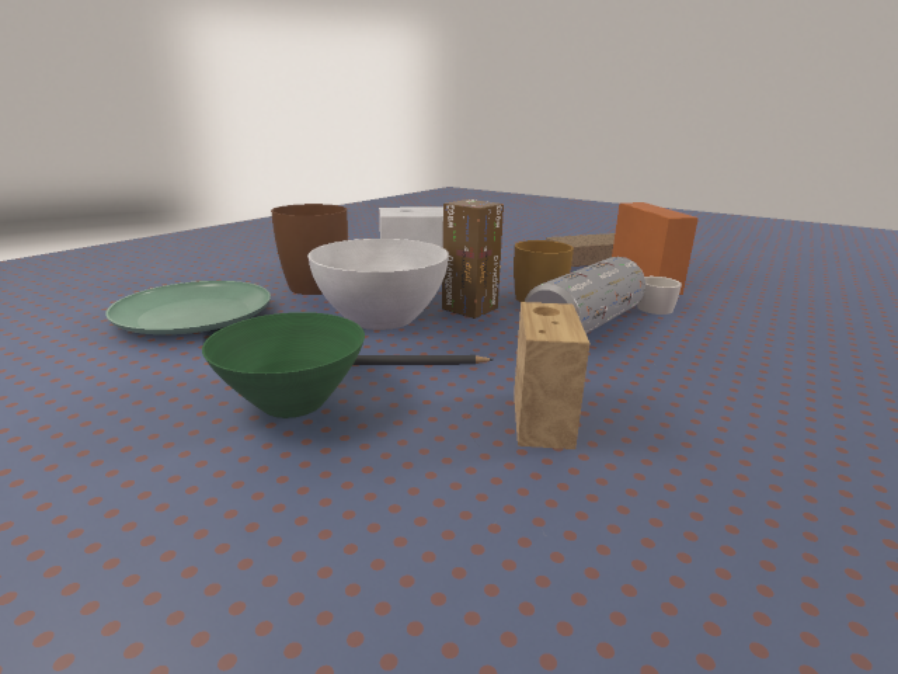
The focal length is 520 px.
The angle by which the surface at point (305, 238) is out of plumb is 3 deg.
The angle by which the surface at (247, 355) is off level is 57 deg.
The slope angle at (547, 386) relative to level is 90 deg.
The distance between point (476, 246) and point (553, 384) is 21.0 centimetres.
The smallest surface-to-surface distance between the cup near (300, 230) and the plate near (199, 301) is 3.0 centimetres.
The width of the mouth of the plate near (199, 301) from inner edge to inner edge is 13.1 centimetres.
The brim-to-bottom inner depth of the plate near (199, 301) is 1.2 centimetres.
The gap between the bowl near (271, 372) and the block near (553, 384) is 9.6 centimetres.
